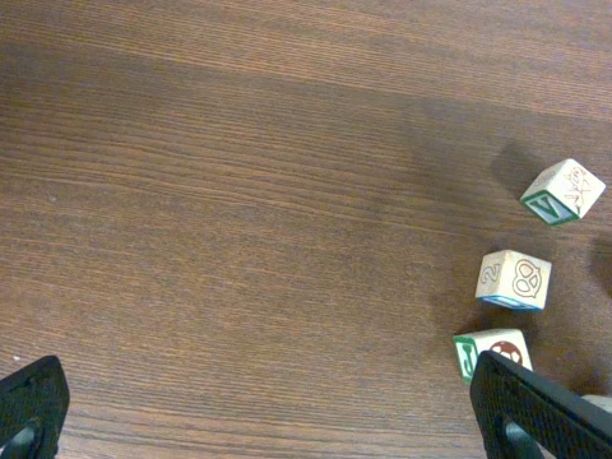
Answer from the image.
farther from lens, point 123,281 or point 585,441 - Point 123,281
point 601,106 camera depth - 13.4 in
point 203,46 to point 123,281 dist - 7.4 in
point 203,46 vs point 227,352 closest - Point 227,352
